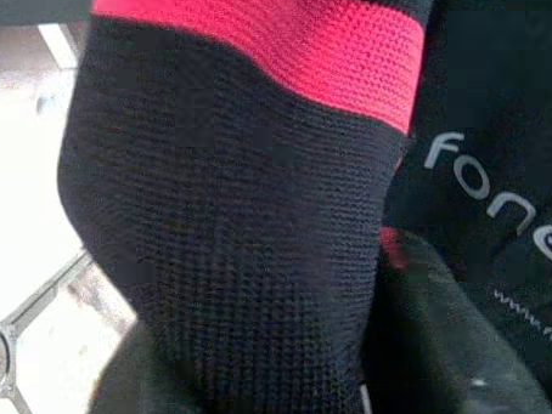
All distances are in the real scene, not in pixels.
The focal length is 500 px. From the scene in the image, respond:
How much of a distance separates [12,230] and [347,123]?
936 millimetres

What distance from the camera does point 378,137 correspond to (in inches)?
2.86

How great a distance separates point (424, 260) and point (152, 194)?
0.143ft

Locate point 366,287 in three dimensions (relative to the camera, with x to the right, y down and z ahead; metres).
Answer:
(0.012, 0.011, 0.067)

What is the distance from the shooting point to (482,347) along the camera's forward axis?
0.196 ft

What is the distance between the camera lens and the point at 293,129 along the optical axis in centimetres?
6.5

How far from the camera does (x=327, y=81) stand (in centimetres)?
6.9

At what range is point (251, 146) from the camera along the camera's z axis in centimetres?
6.1

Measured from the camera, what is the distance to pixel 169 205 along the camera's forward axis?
57 mm

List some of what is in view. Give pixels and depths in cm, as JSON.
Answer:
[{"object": "black garment", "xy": [253, 237], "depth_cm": 5.7}]

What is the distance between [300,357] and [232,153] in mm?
25

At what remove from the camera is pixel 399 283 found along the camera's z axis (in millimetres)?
73

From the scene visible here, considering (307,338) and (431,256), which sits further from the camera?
(431,256)

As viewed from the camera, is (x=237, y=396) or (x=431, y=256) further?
(x=431, y=256)

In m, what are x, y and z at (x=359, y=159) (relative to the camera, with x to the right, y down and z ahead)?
(0.012, -0.007, 0.070)

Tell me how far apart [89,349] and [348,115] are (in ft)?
2.656

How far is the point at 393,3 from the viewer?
71 millimetres
